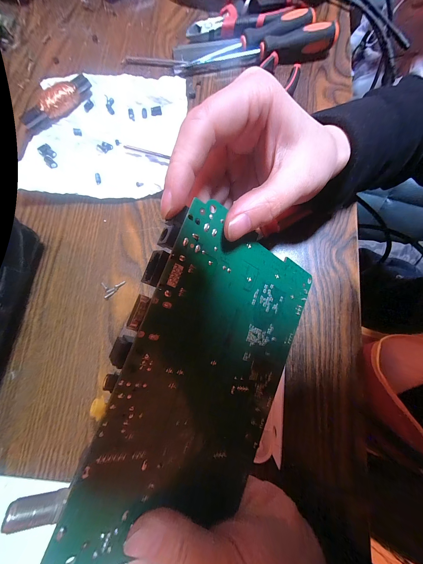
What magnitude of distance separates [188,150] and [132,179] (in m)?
0.187

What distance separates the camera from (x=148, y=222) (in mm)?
232

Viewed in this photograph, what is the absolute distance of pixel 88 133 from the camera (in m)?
0.251

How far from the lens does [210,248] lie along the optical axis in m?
0.100

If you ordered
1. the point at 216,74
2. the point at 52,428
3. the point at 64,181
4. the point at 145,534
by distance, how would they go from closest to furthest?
the point at 145,534
the point at 52,428
the point at 64,181
the point at 216,74

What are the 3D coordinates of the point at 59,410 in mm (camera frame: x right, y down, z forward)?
(-142, 121, 197)

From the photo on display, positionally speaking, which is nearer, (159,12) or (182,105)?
(182,105)

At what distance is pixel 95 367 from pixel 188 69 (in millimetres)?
372

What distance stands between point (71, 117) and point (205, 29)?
8.09 inches

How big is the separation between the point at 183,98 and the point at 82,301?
27.0 cm

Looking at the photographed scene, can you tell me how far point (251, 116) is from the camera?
3.74 inches

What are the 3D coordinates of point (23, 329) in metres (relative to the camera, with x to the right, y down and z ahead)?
(-0.190, 0.048, 0.212)

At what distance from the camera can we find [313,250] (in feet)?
0.737

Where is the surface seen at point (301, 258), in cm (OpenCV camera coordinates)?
(9.6, -2.5, 22.4)

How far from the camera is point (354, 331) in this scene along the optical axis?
0.683ft

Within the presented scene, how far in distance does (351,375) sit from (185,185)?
22.6 cm

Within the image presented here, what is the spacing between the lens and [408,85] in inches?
7.49

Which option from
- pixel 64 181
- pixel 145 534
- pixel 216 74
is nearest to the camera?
pixel 145 534

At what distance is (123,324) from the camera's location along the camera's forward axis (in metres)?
0.212

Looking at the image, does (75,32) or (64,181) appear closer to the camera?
(64,181)

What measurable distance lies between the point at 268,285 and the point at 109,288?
0.167 m

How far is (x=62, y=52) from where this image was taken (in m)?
0.282
